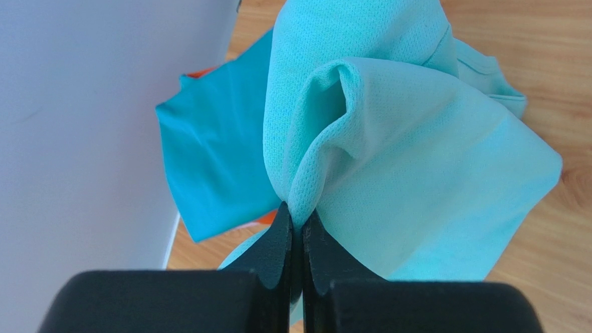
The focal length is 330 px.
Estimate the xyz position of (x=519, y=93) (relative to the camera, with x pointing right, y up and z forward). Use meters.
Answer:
(0.196, 0.065, 0.280)

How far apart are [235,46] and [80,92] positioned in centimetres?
21.0

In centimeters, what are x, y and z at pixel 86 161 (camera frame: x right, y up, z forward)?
(-27.1, 0.7, 42.2)

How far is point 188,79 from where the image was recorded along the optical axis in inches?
16.41

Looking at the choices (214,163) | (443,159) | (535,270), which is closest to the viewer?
(443,159)

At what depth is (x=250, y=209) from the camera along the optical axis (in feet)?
1.070

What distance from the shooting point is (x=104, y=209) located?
45.1 centimetres

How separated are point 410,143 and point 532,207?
169 mm

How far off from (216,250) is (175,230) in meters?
0.100

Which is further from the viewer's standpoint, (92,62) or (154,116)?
(154,116)

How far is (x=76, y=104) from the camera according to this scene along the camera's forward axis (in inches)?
15.54

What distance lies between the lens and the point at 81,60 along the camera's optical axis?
0.385m

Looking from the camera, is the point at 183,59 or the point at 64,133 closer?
the point at 64,133

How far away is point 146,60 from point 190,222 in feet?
0.759

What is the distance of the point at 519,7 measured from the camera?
287mm

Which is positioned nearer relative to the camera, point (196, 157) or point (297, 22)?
point (297, 22)

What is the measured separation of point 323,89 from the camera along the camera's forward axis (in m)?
0.121

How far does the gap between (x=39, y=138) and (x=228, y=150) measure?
0.749 feet

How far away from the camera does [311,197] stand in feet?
0.379

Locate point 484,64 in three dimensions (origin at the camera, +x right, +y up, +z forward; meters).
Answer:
(0.167, 0.090, 0.284)

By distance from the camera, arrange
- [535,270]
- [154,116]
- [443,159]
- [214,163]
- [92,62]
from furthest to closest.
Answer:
[154,116] → [92,62] → [214,163] → [535,270] → [443,159]

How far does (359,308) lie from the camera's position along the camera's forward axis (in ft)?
0.100

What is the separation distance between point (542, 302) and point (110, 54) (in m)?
0.522
